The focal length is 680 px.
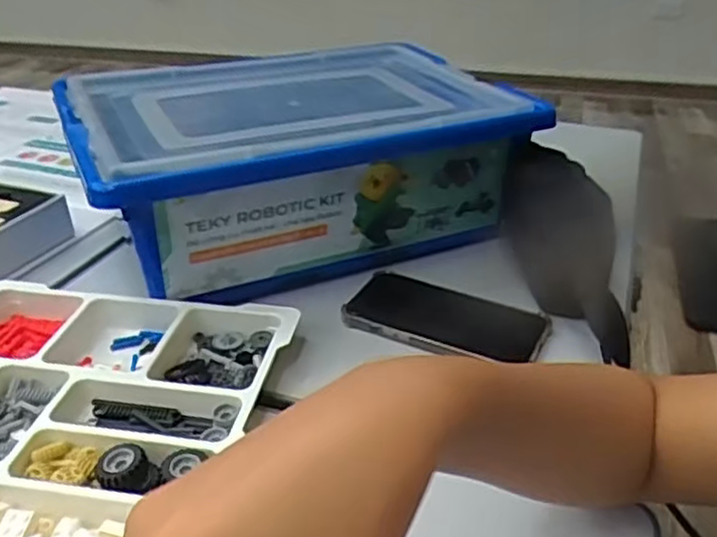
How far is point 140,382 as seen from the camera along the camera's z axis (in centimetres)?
47.1

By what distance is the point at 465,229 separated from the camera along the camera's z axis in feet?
2.149

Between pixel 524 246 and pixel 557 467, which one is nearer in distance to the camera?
pixel 557 467

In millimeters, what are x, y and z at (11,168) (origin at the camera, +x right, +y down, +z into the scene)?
(-441, -128, 862)

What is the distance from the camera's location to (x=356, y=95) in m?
0.690

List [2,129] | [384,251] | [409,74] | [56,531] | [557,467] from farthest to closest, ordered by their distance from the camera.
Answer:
[2,129] → [409,74] → [384,251] → [56,531] → [557,467]

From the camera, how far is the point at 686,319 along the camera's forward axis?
5.650 feet

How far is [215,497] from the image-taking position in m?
0.184

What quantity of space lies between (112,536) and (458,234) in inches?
15.93

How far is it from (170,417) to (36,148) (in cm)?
58.3

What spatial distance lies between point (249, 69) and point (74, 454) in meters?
0.443

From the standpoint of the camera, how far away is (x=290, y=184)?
0.536 m

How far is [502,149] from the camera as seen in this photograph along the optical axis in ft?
2.008

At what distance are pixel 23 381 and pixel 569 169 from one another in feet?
1.634

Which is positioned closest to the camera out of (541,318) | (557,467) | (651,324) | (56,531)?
(557,467)

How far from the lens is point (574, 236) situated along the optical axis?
69.4cm

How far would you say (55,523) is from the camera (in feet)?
1.296

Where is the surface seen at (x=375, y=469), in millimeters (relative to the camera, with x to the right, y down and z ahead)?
(5, 59, 199)

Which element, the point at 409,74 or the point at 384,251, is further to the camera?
the point at 409,74

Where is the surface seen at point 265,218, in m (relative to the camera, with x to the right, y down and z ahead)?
(-0.076, -0.041, 0.556)

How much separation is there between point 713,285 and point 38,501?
1.783 m

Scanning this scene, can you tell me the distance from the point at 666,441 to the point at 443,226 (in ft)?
1.060

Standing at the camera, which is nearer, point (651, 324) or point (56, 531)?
point (56, 531)
